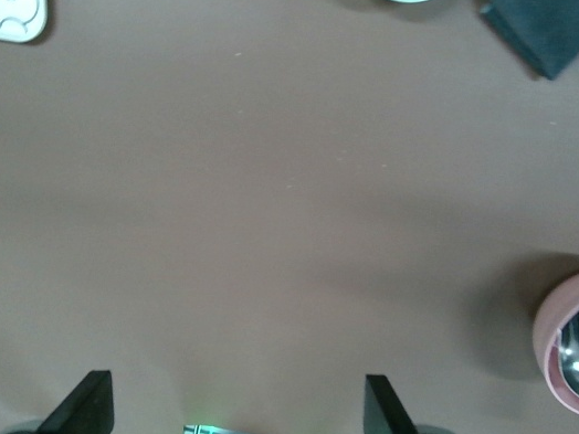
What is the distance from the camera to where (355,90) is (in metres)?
0.49

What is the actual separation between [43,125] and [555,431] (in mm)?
836

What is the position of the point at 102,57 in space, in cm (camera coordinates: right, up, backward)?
(-21.6, 18.4, -48.6)

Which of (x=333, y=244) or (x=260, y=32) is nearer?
(x=260, y=32)

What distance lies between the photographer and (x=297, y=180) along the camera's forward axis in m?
0.53

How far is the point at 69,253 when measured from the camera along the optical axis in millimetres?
567

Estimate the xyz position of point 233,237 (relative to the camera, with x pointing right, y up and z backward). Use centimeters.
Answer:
(-7.3, -2.8, -55.6)

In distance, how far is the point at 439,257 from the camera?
0.56 m

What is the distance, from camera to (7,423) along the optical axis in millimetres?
671

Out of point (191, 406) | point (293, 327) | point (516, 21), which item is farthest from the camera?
point (191, 406)

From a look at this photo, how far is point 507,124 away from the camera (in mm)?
505

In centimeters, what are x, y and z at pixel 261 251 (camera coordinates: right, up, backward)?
(-3.7, -4.5, -56.2)

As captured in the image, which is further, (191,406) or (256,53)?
(191,406)

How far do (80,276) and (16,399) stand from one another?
267 mm

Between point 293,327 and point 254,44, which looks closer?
point 254,44

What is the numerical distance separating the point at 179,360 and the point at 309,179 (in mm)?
334

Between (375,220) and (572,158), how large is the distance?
23.9 centimetres

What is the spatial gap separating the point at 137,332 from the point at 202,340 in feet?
0.32

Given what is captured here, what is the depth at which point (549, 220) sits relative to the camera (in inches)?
21.32

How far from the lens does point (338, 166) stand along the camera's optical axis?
523 millimetres

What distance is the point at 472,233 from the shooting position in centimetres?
54.9

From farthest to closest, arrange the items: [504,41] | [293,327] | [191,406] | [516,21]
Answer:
[191,406], [293,327], [504,41], [516,21]

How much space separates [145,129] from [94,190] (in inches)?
4.23
